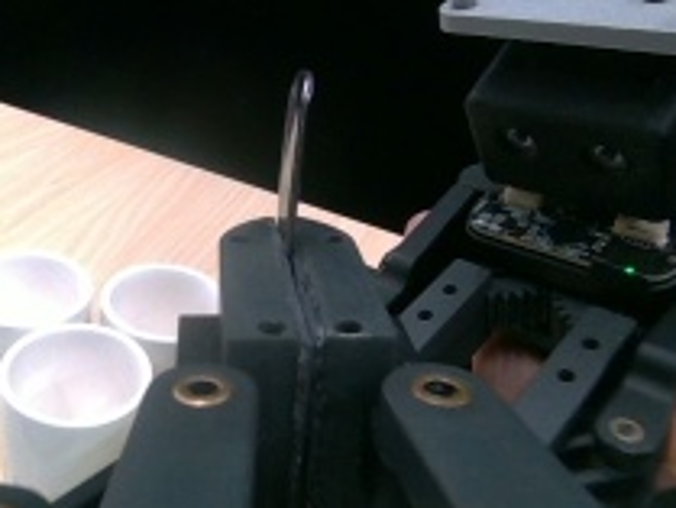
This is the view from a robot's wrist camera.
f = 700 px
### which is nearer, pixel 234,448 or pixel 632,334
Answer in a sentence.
Pixel 234,448 sits closer.

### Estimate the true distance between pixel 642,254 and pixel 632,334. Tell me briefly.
~22 mm

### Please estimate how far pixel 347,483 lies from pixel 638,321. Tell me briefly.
Roughly 109 mm in a straight line.

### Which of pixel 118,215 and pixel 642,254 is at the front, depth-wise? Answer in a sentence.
The nearer one is pixel 642,254.

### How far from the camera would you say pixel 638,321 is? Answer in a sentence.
I'd estimate 171 mm.

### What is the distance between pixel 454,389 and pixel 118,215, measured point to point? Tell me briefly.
Approximately 488 mm.

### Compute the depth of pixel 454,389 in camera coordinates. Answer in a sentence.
It's roughly 74 mm from the lens.

